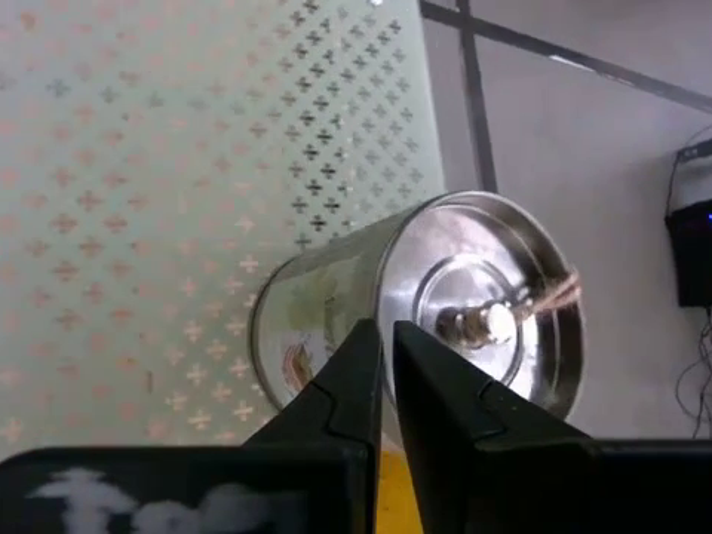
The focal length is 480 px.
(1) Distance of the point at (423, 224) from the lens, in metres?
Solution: 0.128
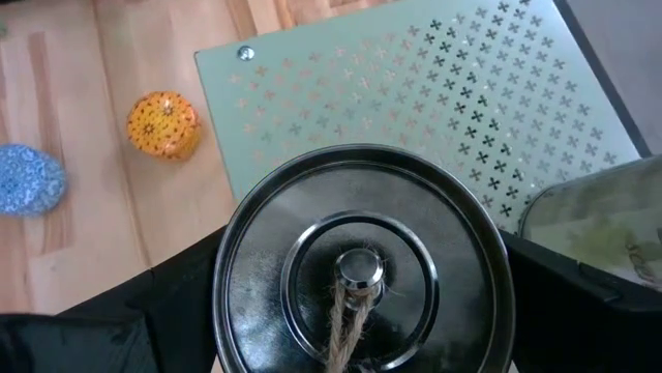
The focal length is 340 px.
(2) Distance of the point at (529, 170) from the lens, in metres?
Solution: 0.190
